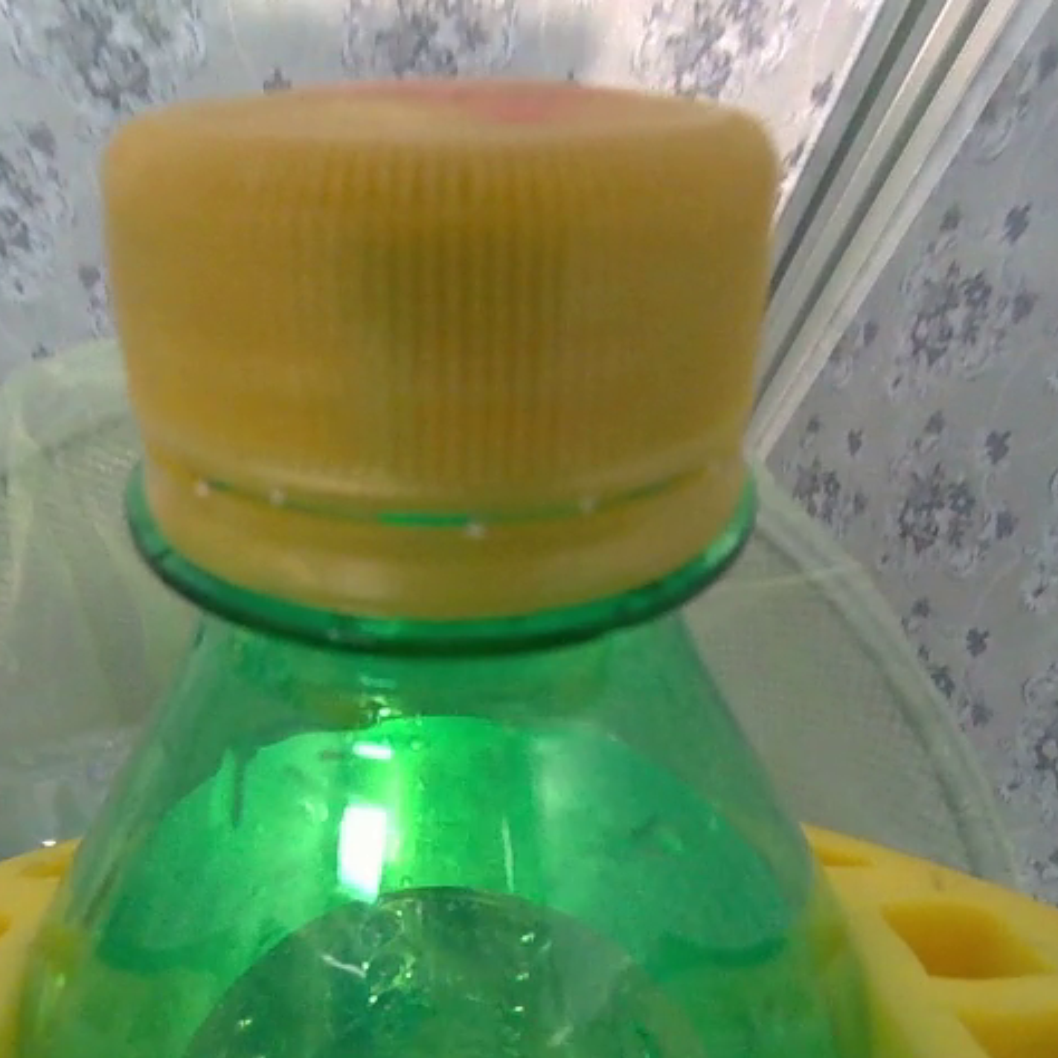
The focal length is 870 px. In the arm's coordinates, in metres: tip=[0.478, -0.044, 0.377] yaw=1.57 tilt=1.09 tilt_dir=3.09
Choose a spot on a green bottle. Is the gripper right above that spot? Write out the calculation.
Green bottle: pixel (443, 815)
Going straight down, the gripper lands at: (443, 866)
Gap right in the picture ≈ -0.003 m
Gap up in the picture ≈ -0.006 m, ignoring height (the point only appears above the landing spot because of the viewpoint)
Picture right, in the arm's axes = (cos(yaw), sin(yaw)) = (cos(1.57), sin(1.57)) = (0.001, 1.000)
Picture up, in the arm's axes = (-sin(yaw), cos(yaw)) = (-1.000, 0.001)
Move = gap right * picture right + gap up * picture up = -0.003 * (0.001, 1.000) + (-0.006) * (-1.000, 0.001) = (0.006, -0.003) m
Target = tip + move = (0.478, -0.044) + (0.006, -0.003) = (0.484, -0.047) m
Length of the move = sqrt(0.006^2 + (-0.003)^2) = 0.007 m
Lined up (within 0.02 m)? 0.007 < 0.02, so yes
